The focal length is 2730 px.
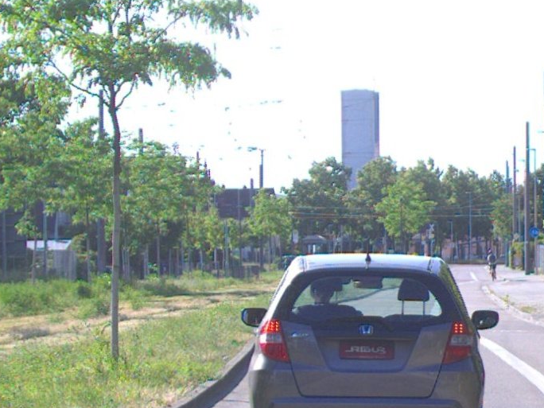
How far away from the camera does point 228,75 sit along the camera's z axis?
2865cm

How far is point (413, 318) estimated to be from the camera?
18307mm

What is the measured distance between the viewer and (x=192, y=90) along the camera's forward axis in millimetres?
31283

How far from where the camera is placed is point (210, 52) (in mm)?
28550

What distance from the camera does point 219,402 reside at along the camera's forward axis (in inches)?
1039

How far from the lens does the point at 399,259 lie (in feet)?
63.2

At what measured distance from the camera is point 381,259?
756 inches

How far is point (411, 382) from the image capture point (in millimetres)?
18132
